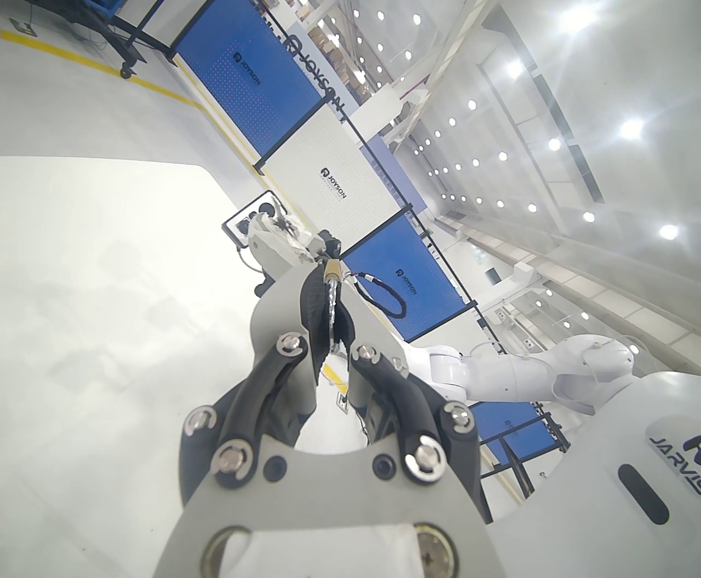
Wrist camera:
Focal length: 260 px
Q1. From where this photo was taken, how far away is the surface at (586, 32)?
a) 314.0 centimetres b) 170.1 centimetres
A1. a) 314.0 centimetres

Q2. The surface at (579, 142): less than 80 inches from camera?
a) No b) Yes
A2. a) No

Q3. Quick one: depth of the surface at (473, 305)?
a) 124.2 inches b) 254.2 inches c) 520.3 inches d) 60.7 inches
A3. a) 124.2 inches

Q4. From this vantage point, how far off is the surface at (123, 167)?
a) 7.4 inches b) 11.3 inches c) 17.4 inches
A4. c) 17.4 inches

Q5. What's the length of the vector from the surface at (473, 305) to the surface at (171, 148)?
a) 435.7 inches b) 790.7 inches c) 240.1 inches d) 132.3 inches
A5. d) 132.3 inches

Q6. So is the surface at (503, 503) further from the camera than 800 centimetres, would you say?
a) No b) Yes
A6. a) No

